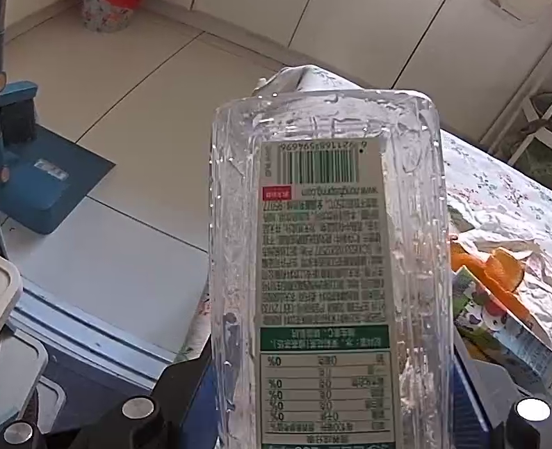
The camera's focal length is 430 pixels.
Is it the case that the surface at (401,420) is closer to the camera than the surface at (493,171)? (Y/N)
Y
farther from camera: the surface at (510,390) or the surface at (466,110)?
the surface at (466,110)
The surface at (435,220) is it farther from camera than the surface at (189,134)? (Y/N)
N
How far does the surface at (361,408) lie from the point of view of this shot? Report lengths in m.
0.082 meters
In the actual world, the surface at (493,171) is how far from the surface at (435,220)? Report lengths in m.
0.504 meters
